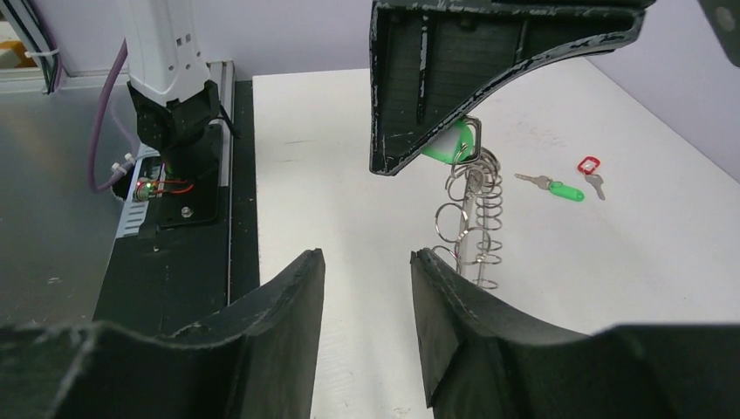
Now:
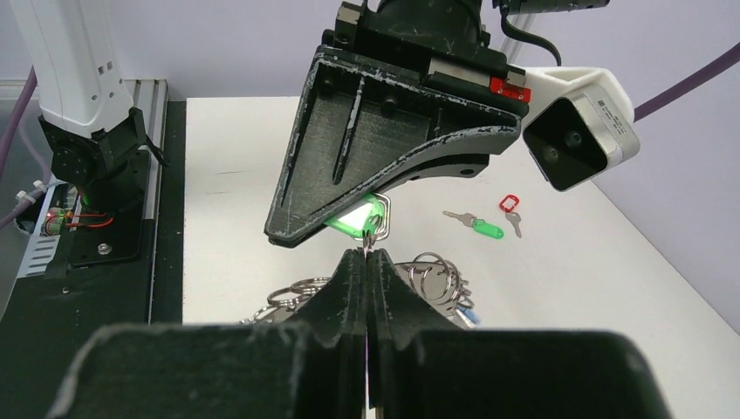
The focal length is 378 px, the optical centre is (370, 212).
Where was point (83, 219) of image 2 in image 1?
[167, 185]
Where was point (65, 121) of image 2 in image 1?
[146, 88]
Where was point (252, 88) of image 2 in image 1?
[313, 65]
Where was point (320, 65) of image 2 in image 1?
moved
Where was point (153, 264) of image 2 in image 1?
[230, 227]
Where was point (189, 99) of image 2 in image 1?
[255, 78]
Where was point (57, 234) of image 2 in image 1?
[146, 200]
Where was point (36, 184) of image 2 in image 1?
[126, 157]
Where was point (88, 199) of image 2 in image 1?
[171, 167]
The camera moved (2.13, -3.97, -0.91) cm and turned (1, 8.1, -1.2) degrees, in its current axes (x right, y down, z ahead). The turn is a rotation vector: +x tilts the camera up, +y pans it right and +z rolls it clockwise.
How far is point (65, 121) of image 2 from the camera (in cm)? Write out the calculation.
Match in image 1: (146, 88)
Lens distortion: small
Without the rotation = (146, 88) rotated by (-1, -8.1, 1.2) degrees = (71, 77)
Shift in y = 77 - 121 = -44 px
Pixels from centre = 77 - 212 = -135 px
Depth = (focal length × move down - pixels from centre × move ahead) / shift = (378 × (-3.97) - (-135) × (-0.91)) / (-44) = (-1500.66 - 122.85) / (-44) = -1623.51 / (-44) = 36.9 cm
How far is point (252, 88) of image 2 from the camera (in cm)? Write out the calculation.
Match in image 1: (313, 65)
Lens distortion: small
Without the rotation = (313, 65) rotated by (-1, -8.1, 1.2) degrees = (261, 66)
Shift in y = 66 - 88 = -22 px
Pixels from centre = 66 - 212 = -146 px
Depth = (focal length × move down - pixels from centre × move ahead) / shift = (378 × (-3.97) - (-146) × (-0.91)) / (-22) = (-1500.66 - 132.86) / (-22) = -1633.52 / (-22) = 74.3 cm
